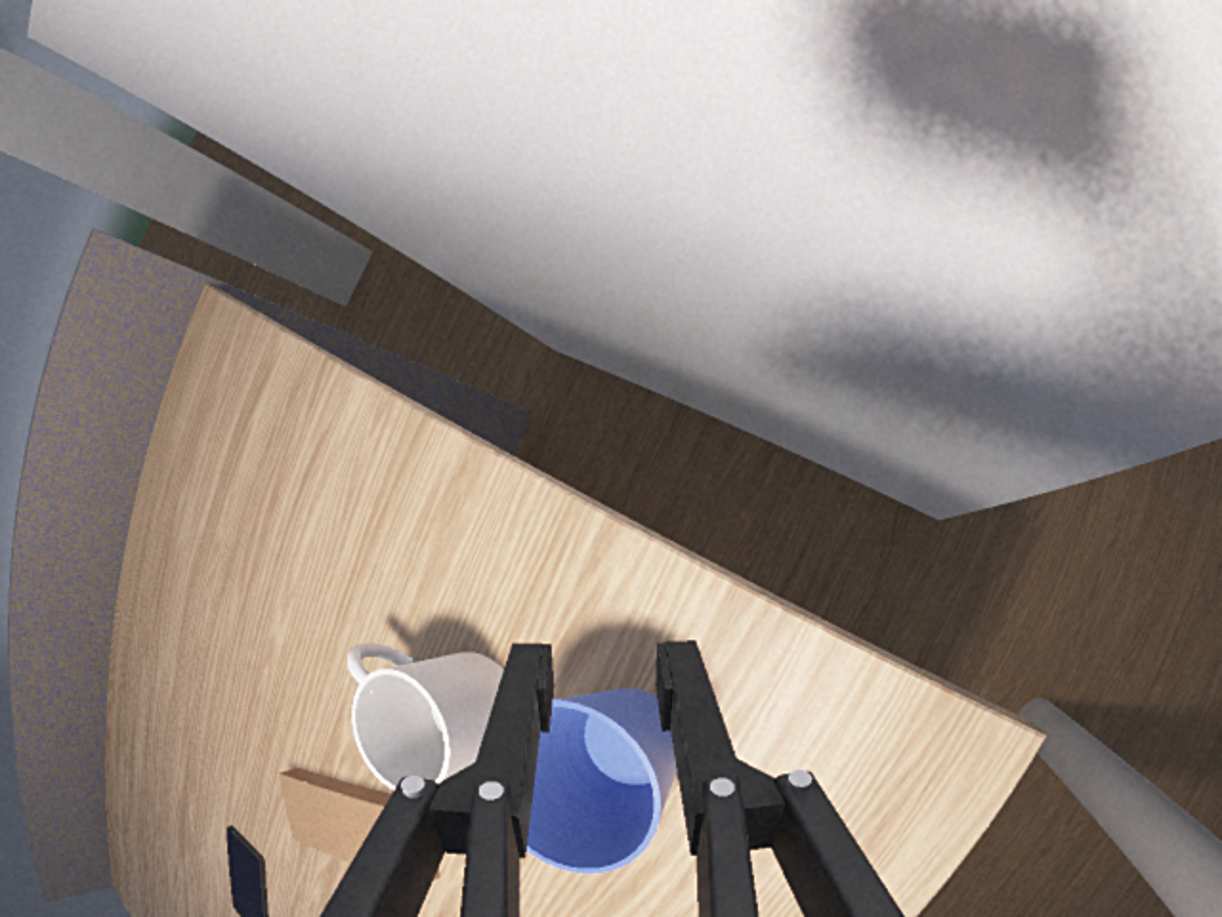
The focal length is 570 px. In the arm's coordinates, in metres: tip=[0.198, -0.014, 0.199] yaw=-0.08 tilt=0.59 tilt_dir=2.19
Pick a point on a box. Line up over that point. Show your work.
Box: at (331, 812)
Where the gripper would land: (728, 603)
Error right in the picture ≈ -0.311 m
Error up in the picture ≈ -0.192 m
Picture right, in the arm's axes = (cos(yaw), sin(yaw)) = (cos(-0.08), sin(-0.08)) = (0.997, -0.080)
Picture up, in the arm's axes = (-sin(yaw), cos(yaw)) = (0.080, 0.997)
Move = error right × picture right + error up × picture up = -0.311 × (0.997, -0.080) + (-0.192) × (0.080, 0.997) = (-0.325, -0.167) m
Target = tip + move = (0.198, -0.014) + (-0.325, -0.167) = (-0.127, -0.181) m
Distance to move = √((-0.325)² + (-0.167)²) = 0.365 m
Already lined up (within 0.02 m)? 0.365 ≥ 0.02, so no
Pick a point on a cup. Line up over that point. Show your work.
Cup: at (600, 780)
Where the gripper would land: (728, 603)
Error right in the picture ≈ -0.074 m
Error up in the picture ≈ -0.108 m
Picture right, in the arm's axes = (cos(yaw), sin(yaw)) = (cos(-0.08), sin(-0.08)) = (0.997, -0.080)
Picture up, in the arm's axes = (-sin(yaw), cos(yaw)) = (0.080, 0.997)
Move = error right × picture right + error up × picture up = -0.074 × (0.997, -0.080) + (-0.108) × (0.080, 0.997) = (-0.082, -0.102) m
Target = tip + move = (0.198, -0.014) + (-0.082, -0.102) = (0.116, -0.116) m
Distance to move = √((-0.082)² + (-0.102)²) = 0.131 m
Already lined up (within 0.02 m)? 0.131 ≥ 0.02, so no
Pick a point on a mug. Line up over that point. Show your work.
Mug: at (409, 721)
Where the gripper would land: (728, 603)
Error right in the picture ≈ -0.207 m
Error up in the picture ≈ -0.087 m
Picture right, in the arm's axes = (cos(yaw), sin(yaw)) = (cos(-0.08), sin(-0.08)) = (0.997, -0.080)
Picture up, in the arm's axes = (-sin(yaw), cos(yaw)) = (0.080, 0.997)
Move = error right × picture right + error up × picture up = -0.207 × (0.997, -0.080) + (-0.087) × (0.080, 0.997) = (-0.213, -0.070) m
Target = tip + move = (0.198, -0.014) + (-0.213, -0.070) = (-0.015, -0.084) m
Distance to move = √((-0.213)² + (-0.070)²) = 0.224 m
Already lined up (within 0.02 m)? 0.224 ≥ 0.02, so no
